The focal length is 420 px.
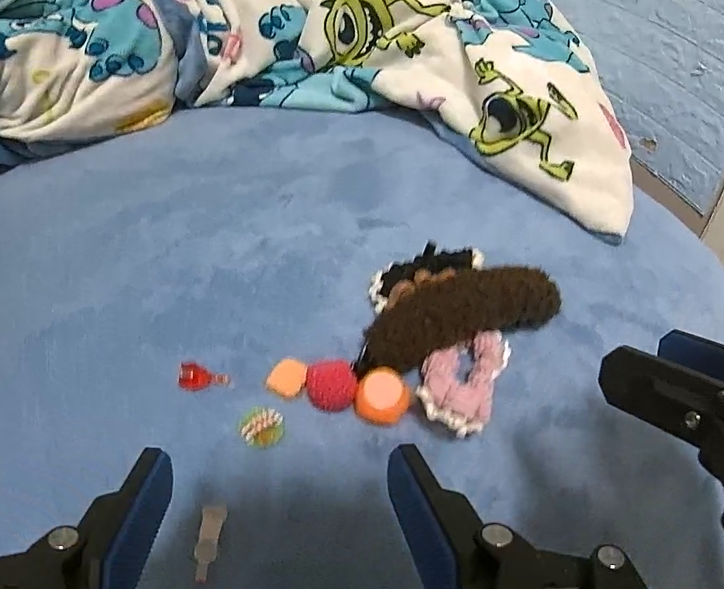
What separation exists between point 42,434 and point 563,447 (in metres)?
0.27

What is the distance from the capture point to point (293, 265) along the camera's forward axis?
26.3cm

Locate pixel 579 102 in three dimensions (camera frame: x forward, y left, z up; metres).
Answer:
(0.348, -0.223, 0.193)

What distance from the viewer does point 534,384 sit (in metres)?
0.21

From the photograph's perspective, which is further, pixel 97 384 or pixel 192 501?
pixel 97 384

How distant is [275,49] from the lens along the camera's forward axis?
0.48 meters

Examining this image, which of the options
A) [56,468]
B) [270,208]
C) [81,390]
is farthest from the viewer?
[270,208]

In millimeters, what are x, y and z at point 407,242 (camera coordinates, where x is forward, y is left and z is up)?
(294, -33, 36)

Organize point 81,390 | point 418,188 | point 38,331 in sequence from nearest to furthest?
point 81,390
point 38,331
point 418,188

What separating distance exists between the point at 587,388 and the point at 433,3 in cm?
52.3

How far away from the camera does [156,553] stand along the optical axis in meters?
0.13

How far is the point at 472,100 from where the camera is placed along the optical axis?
42.2cm

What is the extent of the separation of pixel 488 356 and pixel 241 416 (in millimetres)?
127

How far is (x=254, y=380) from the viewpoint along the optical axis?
200 mm

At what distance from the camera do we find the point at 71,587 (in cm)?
4.9

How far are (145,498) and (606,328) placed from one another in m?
0.28

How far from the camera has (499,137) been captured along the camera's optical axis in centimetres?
37.9

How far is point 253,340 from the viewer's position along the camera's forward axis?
0.22 meters

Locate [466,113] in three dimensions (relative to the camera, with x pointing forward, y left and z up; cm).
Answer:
(41.3, -11.8, 19.3)

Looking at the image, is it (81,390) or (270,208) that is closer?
(81,390)

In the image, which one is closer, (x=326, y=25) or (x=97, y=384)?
(x=97, y=384)

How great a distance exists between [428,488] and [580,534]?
12.6 cm

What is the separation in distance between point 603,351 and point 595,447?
70 mm
